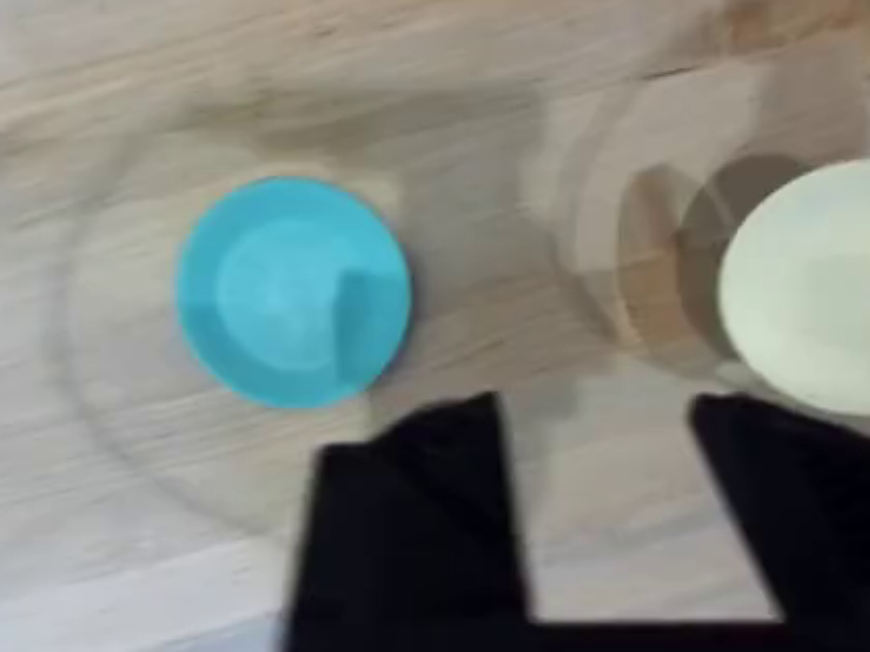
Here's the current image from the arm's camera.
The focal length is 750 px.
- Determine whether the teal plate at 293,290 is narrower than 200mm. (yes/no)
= yes
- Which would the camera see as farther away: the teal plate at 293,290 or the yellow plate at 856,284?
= teal plate
